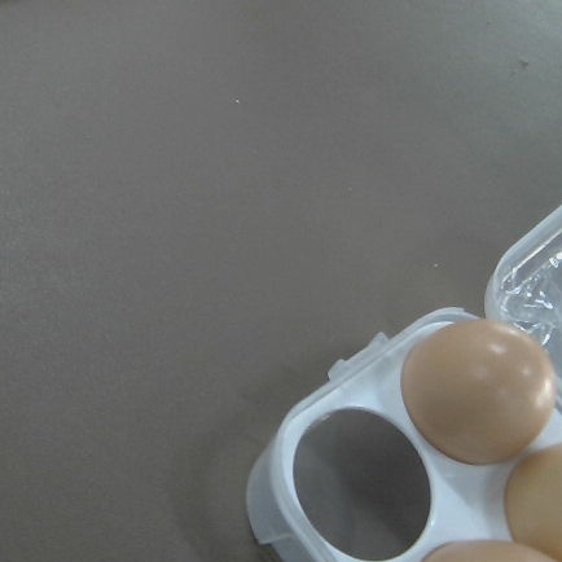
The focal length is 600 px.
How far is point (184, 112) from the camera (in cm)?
26.2
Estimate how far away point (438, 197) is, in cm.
28.4
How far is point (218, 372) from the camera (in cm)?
20.4
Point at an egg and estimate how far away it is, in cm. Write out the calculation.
Pixel: (479, 378)
Edges: (427, 336), (531, 441)
Size in pixels = √((531 − 427)² + (441 − 336)²) = 148 px
True size ≈ 4.1 cm
Depth = focal length × true size ÷ size in pixels = 600 × 4.1 ÷ 148 = 16.6 cm
